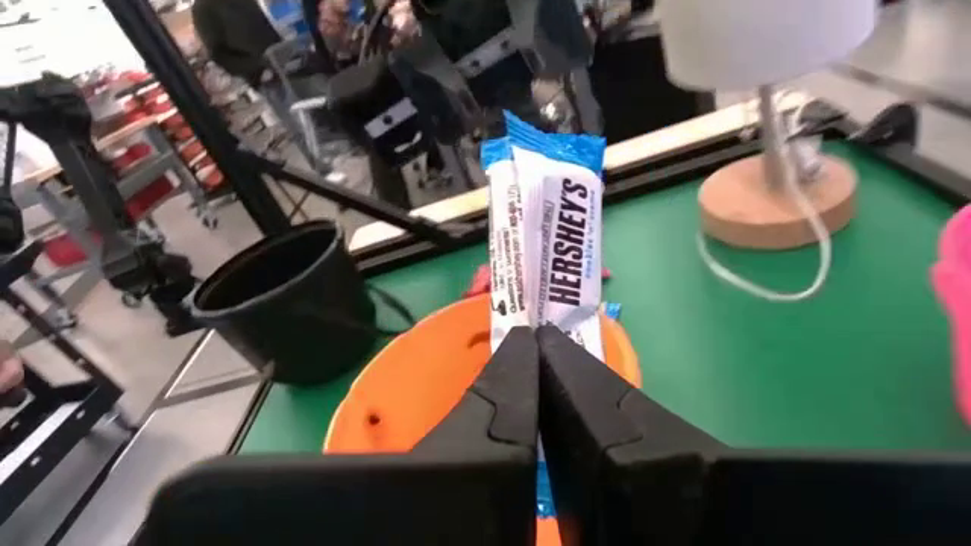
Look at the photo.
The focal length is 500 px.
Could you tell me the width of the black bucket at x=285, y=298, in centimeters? approx. 14.7 cm
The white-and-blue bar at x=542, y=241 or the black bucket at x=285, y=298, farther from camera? the black bucket
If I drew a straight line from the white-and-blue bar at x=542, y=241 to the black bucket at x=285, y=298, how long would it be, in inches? approx. 16.0 in
